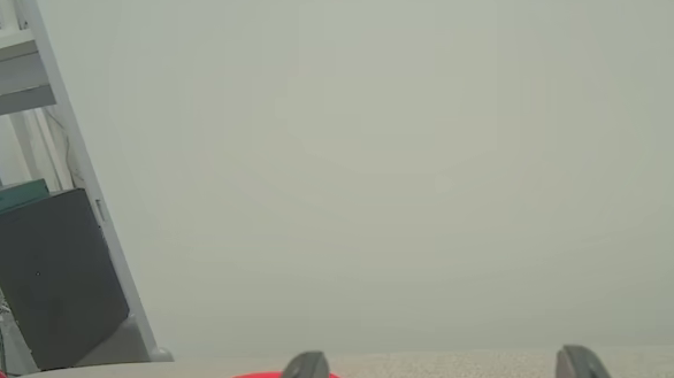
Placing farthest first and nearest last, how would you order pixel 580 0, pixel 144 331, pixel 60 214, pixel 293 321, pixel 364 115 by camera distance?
pixel 60 214, pixel 144 331, pixel 293 321, pixel 364 115, pixel 580 0

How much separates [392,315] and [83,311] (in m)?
1.238

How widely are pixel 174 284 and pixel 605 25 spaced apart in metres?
0.716

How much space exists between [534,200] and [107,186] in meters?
0.640

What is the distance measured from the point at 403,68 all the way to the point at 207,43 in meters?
0.264

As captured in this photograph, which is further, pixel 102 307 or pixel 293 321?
pixel 102 307

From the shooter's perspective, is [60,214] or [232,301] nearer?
[232,301]

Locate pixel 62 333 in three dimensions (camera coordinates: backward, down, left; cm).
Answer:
(-161.6, 39.8, 73.9)

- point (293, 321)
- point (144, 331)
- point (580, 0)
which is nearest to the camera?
point (580, 0)

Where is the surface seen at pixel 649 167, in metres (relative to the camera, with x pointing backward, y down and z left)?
(-0.643, -0.031, -0.368)

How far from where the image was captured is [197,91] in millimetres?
850

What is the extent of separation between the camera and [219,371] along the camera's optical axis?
0.542 meters

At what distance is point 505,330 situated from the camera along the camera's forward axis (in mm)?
742

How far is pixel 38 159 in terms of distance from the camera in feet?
8.465

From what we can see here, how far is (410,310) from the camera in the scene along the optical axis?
79.3cm

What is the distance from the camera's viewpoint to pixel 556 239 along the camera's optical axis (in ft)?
2.288

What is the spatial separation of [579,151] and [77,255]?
4.978ft

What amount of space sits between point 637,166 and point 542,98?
0.140m

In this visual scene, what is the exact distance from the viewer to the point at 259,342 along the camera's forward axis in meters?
0.900

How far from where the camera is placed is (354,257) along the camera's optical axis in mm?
811

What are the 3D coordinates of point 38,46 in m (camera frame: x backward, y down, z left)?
(-0.927, -0.190, 0.412)

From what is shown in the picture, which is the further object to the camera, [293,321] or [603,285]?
[293,321]

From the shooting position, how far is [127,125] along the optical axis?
908 millimetres
